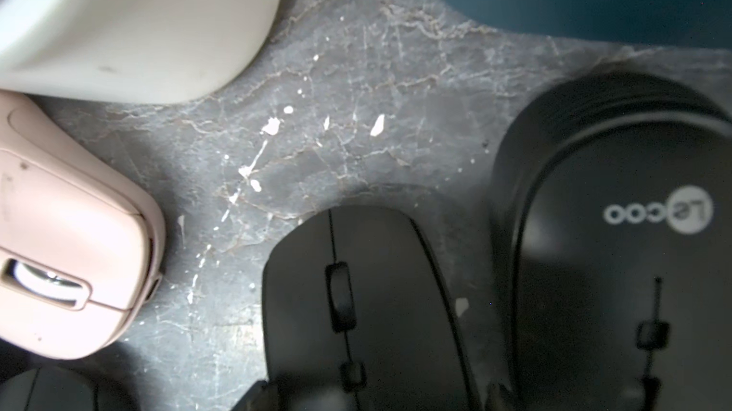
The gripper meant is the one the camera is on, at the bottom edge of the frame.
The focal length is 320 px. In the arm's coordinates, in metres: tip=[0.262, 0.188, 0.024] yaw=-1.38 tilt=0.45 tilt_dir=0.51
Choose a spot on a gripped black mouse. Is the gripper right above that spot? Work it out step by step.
Gripped black mouse: pixel (362, 324)
Where the gripper would land: (384, 396)
Error right in the image ≈ -0.005 m
Error up in the image ≈ 0.023 m
Image right, in the arm's axes = (cos(yaw), sin(yaw)) = (cos(-1.38), sin(-1.38)) = (0.190, -0.982)
Image up, in the arm's axes = (-sin(yaw), cos(yaw)) = (0.982, 0.190)
Move = error right × image right + error up × image up = -0.005 × (0.190, -0.982) + 0.023 × (0.982, 0.190) = (0.022, 0.009) m
Target = tip + move = (0.262, 0.188) + (0.022, 0.009) = (0.284, 0.197) m
Distance to move = √(0.022² + 0.009²) = 0.024 m
Lined up (within 0.02 m)? 0.024 ≥ 0.02, so no
